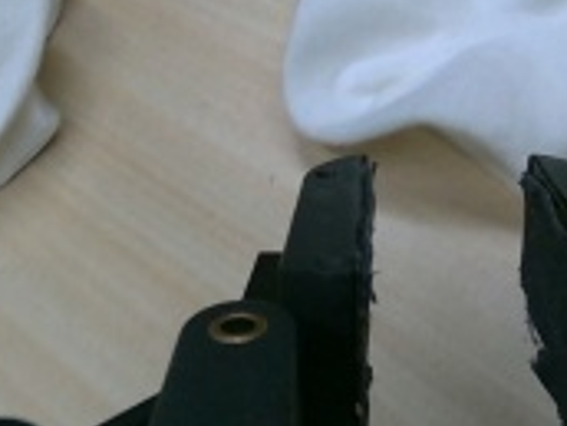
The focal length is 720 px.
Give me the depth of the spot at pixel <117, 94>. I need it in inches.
Close to 7.2 in.

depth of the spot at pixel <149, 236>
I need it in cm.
16.1 cm.

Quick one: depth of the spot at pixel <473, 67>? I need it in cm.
The spot at pixel <473, 67> sits about 14.5 cm away.

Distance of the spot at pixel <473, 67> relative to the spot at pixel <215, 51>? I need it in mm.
Just about 69 mm.

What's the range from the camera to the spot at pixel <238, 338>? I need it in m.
0.071 m from the camera.

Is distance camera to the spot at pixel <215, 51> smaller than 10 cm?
no

